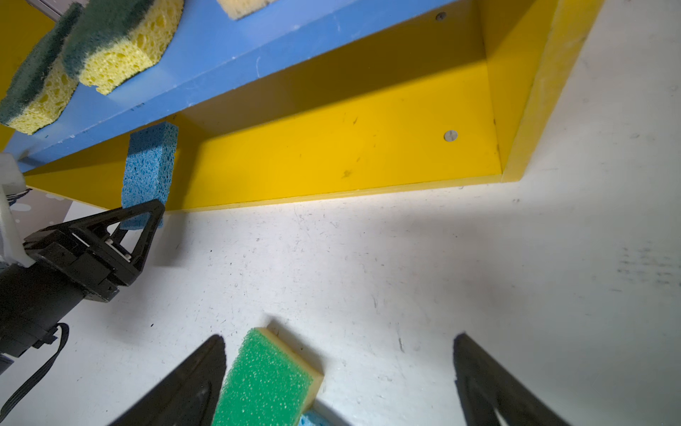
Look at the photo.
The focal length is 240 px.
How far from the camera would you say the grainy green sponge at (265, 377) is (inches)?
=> 7.1 inches.
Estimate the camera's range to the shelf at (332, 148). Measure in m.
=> 0.236 metres.
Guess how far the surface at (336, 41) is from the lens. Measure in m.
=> 0.089 metres.
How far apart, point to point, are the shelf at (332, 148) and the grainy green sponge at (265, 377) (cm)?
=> 19.0 centimetres.
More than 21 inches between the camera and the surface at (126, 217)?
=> No.
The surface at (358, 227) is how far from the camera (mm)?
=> 211 millimetres.
